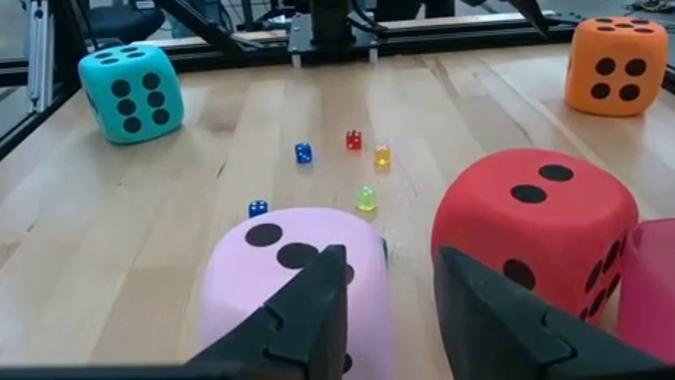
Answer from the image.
Answer this for the image: the point at column 88, row 189 closer to the camera than the point at column 89, row 146? Answer: Yes
Guess how far the point at column 500, row 295 is from the lens. Give it in inches. No need to be exact. Answer: 3 in
For this image, is the camera closer to the point at column 319, row 203 or not, when compared with the point at column 463, row 276? Answer: No
How much is the distance from the point at column 463, row 276 to the point at column 89, row 146, in inches? No need to be exact. Answer: 20 in
For the log: distance between the point at column 528, row 78 and the point at column 319, row 203, in inches? No need to be exact. Answer: 14 in
Now find how far the point at column 500, row 295 is from the point at column 196, row 21. Give it in inches. No need to be exact. Answer: 26 in
